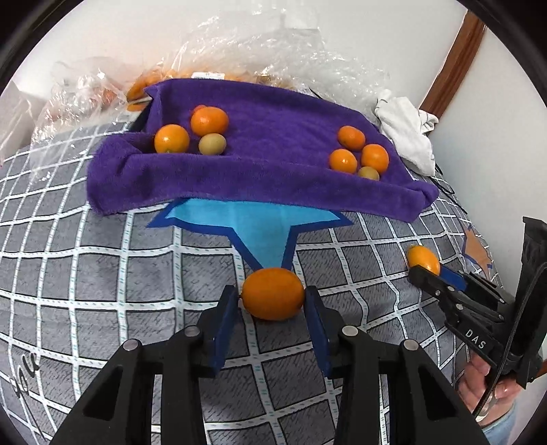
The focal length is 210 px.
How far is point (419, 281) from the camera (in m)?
0.154
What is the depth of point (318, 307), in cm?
9.4
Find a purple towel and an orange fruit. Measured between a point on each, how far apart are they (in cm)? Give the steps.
Purple towel: pixel (273, 185), depth ≈ 16.3 cm
Orange fruit: pixel (273, 298), depth ≈ 11.0 cm
Difference across the image ≈ 7.4 cm
Depth difference = 16.3 - 11.0 = 5.3 cm
Straight-line distance = √(difference across the image² + depth difference²) = √(7.4² + 5.3²) = 9.1 cm
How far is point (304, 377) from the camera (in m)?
0.109
